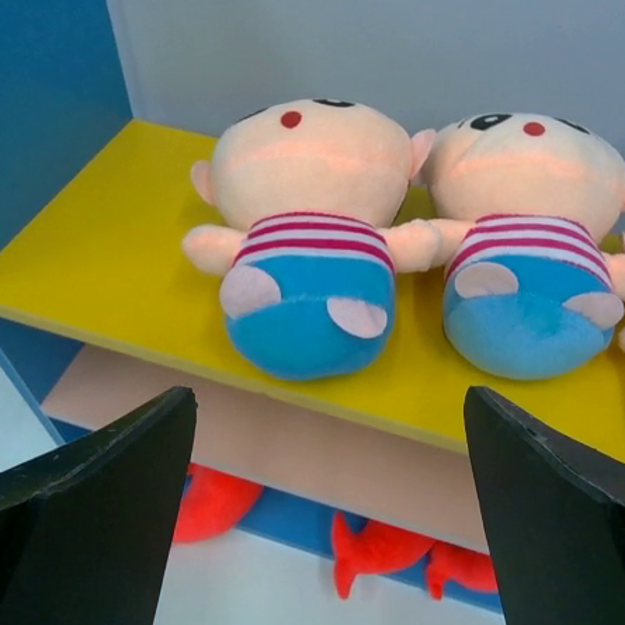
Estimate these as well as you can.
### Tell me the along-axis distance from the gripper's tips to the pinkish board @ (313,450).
11.3 centimetres

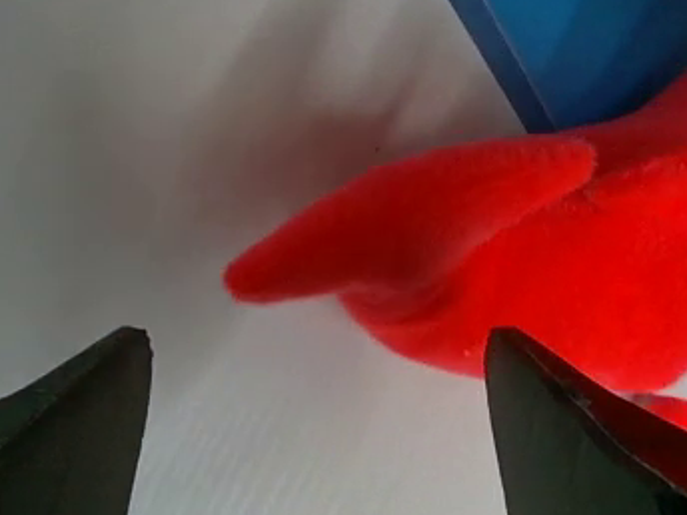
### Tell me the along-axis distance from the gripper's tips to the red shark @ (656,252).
2.5 centimetres

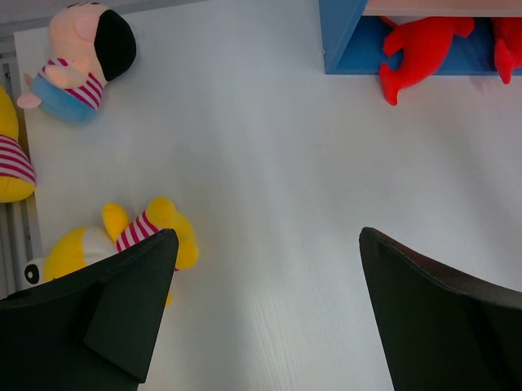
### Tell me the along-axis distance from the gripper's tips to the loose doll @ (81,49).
30.8 centimetres

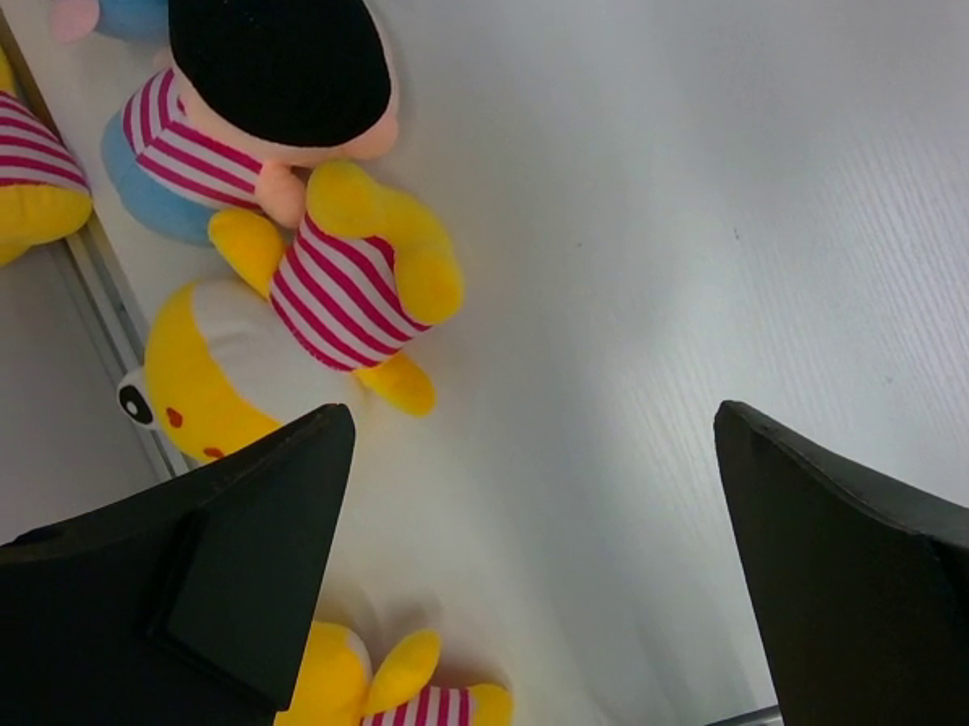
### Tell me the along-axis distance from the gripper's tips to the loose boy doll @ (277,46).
20.0 centimetres

